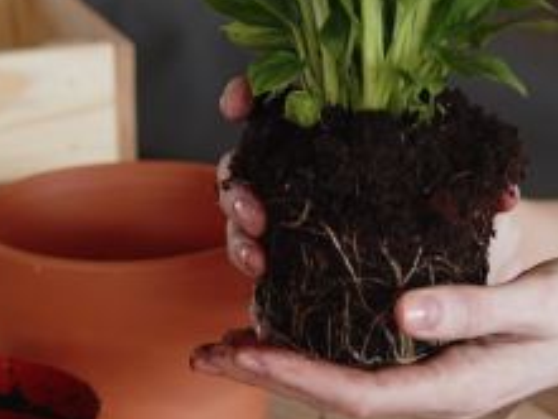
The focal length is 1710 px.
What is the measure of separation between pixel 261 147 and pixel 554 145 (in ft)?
5.81

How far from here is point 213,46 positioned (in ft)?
10.0

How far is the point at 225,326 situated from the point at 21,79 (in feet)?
1.14

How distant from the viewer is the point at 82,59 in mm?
1309

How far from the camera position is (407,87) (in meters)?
0.94

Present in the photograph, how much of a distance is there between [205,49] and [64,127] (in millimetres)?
1756

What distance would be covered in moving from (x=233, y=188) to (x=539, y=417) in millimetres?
300

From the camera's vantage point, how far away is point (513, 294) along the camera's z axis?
0.88 m

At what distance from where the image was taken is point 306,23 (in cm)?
94

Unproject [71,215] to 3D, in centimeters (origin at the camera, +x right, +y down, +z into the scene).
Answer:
(-14, 0, 113)

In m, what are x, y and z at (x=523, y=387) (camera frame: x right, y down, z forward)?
(0.13, 0.10, 0.92)

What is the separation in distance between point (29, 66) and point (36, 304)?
0.33m

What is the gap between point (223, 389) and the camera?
105 centimetres

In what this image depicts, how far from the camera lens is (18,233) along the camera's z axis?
111 cm

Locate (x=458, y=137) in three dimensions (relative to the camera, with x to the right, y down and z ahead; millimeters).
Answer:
(97, -39, 926)

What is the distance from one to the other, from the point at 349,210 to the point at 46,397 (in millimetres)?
190

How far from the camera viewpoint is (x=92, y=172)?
1.13m

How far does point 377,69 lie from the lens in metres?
0.93
